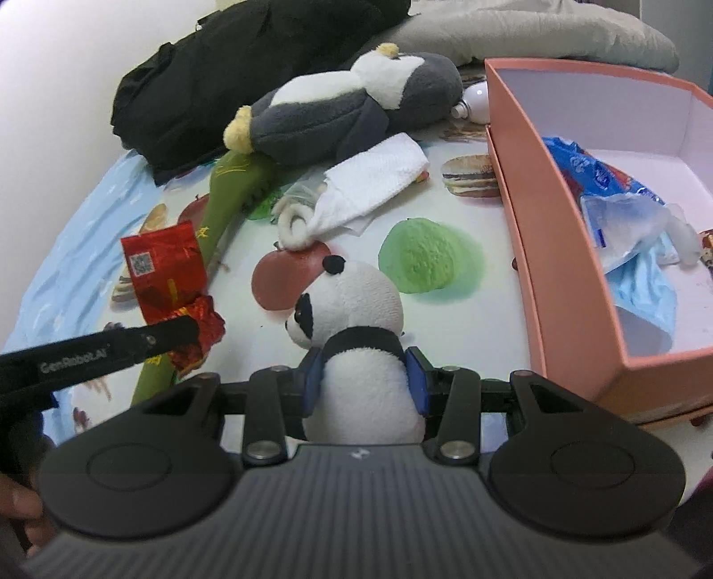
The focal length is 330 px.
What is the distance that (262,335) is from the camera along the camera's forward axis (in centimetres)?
27.0

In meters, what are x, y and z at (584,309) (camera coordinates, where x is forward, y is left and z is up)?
(0.111, -0.089, -0.014)

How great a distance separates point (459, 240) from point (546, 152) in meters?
0.144

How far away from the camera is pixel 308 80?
14.75 inches

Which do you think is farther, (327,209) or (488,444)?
(327,209)

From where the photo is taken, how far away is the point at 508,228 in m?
0.282

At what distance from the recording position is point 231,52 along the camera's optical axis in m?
0.477

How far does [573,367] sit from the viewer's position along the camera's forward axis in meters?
0.121

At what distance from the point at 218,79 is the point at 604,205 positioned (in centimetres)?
60.1

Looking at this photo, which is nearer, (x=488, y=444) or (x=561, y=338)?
(x=561, y=338)

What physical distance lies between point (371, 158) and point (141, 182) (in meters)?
0.549

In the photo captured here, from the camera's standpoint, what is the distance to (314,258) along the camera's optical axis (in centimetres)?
31.5

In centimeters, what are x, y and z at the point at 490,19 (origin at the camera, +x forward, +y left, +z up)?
(45.0, -24.0, 48.3)

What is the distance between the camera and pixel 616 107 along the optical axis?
0.269 metres

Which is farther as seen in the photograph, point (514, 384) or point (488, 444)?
point (488, 444)

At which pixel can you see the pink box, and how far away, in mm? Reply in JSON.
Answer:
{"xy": [526, 232], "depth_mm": 216}

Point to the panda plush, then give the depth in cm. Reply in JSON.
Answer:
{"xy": [357, 339], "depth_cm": 12.9}

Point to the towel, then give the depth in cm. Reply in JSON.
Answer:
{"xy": [379, 178], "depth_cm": 33.7}

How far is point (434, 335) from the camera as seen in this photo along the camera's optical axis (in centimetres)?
23.4

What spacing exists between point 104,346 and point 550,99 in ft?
1.433

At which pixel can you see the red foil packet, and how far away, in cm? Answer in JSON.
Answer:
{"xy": [174, 276], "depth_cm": 19.3}

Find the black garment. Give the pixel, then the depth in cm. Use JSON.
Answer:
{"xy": [223, 76], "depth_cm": 47.5}
